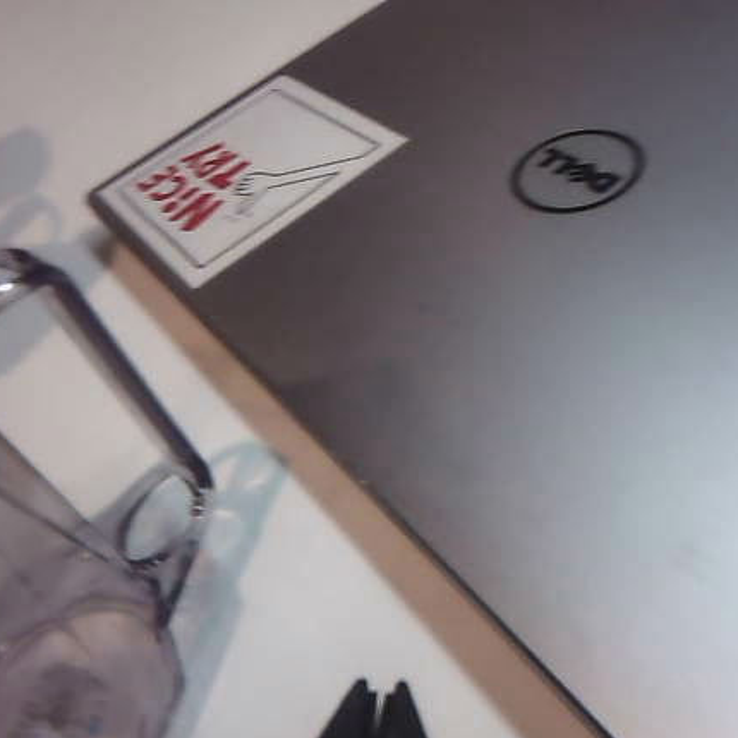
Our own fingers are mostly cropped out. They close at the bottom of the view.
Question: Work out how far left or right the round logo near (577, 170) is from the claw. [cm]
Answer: Right: 4.2 cm.

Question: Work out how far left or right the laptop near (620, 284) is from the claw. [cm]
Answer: Right: 4.9 cm.

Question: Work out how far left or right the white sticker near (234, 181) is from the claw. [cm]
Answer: Left: 7.7 cm.

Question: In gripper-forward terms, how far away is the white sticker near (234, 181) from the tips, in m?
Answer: 0.224 m.

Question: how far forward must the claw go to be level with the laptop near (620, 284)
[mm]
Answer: 130 mm.

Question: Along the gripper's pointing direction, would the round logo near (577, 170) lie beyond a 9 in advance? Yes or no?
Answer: No.

